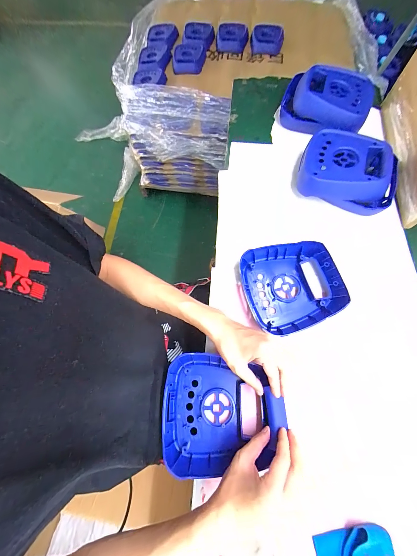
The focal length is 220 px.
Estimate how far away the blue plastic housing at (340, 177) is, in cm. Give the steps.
Edges: (300, 158), (396, 184)
Real size ≈ 21.5 cm
Size in the image = √((396 − 300)² + (184 − 158)²) = 99 px
Depth = focal length × real size ÷ size in the image = 220 × 21.5 ÷ 99 = 47.8 cm
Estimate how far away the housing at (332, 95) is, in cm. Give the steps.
Edges: (281, 100), (373, 100)
Real size ≈ 24.0 cm
Size in the image = 373 − 281 = 92 px
Depth = focal length × real size ÷ size in the image = 220 × 24.0 ÷ 92 = 57.4 cm
